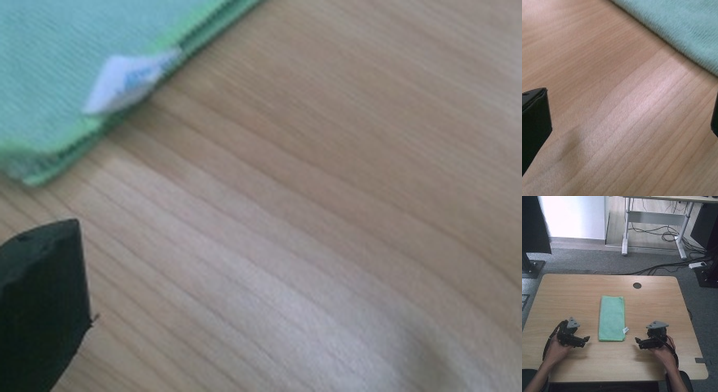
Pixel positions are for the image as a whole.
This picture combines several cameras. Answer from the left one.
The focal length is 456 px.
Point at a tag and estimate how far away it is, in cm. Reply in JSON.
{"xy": [128, 78], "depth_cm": 14.3}
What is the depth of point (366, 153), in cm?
15.2
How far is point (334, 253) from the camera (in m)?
0.134
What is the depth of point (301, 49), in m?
0.174
